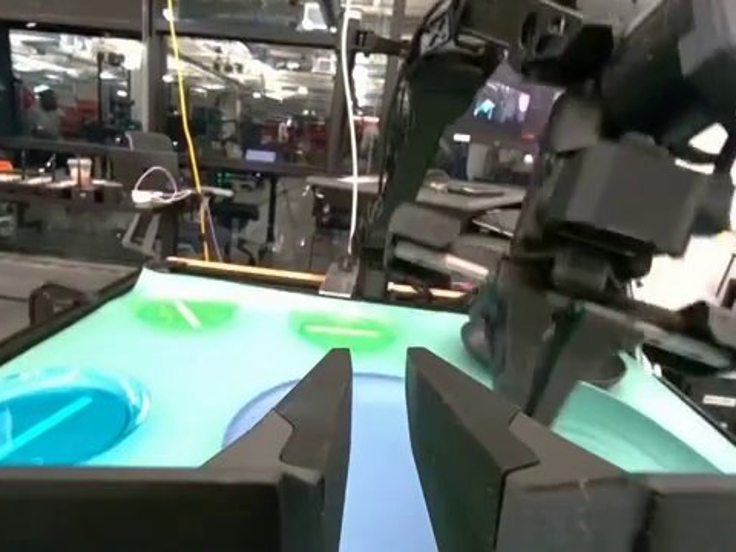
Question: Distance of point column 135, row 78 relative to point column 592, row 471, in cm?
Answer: ~364.3 cm

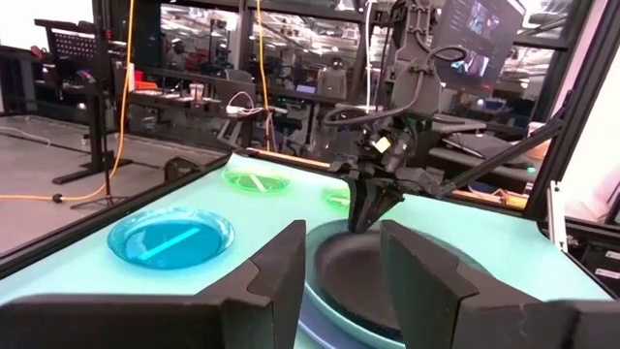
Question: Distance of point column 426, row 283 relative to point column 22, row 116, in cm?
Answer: ~467.8 cm

